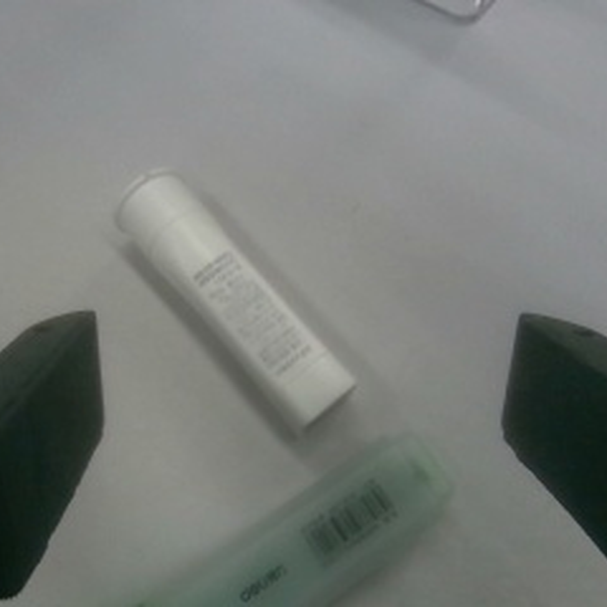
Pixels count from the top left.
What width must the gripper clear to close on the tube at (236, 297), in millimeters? about 20 mm
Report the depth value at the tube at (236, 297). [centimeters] about 15.4 cm
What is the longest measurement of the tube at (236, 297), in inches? about 3.4 in
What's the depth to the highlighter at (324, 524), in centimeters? about 13.5 cm
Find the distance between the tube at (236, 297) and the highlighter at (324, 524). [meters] about 0.063 m
